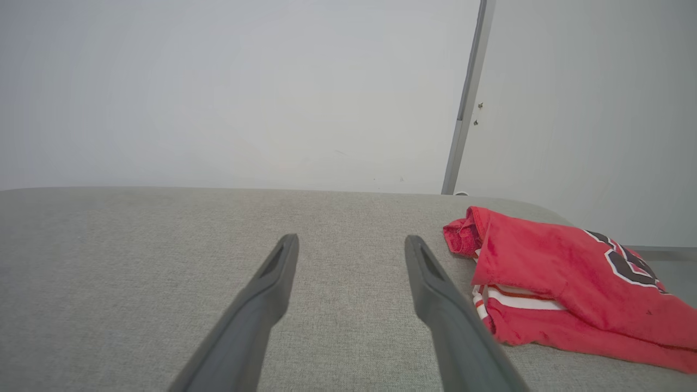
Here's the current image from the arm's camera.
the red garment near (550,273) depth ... 9 inches
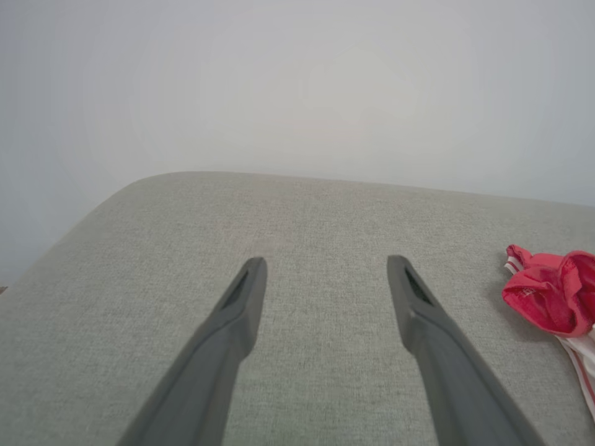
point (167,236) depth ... 12 inches
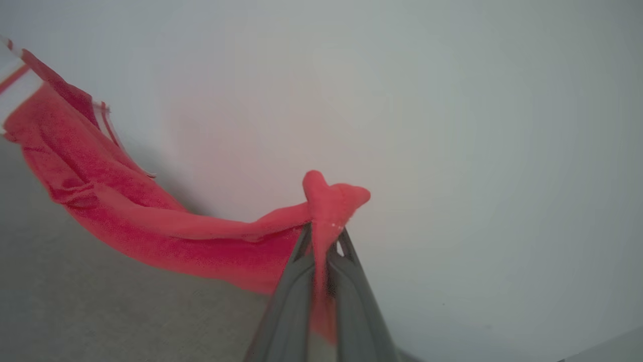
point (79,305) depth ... 8 inches
